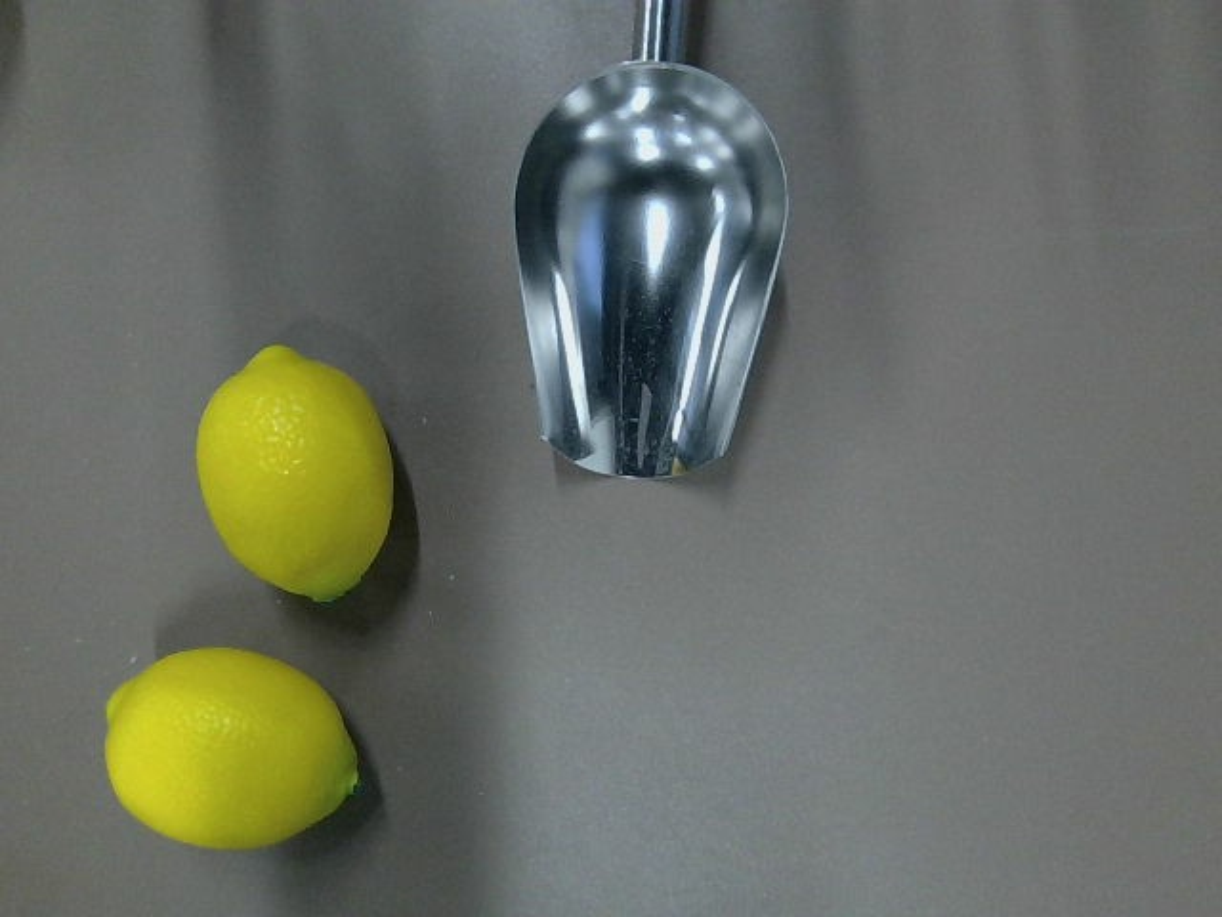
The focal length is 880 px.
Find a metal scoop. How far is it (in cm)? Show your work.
Position in the image: (652, 180)
Edge pixels: (518, 238), (781, 238)
Size in pixels = 781 - 518 = 263 px
True size: about 9.6 cm
Distance = focal length * true size / size in pixels = 880 * 9.6 / 263 = 32.1 cm
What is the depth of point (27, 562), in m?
0.37
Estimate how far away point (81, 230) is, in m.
0.36
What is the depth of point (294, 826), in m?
0.32
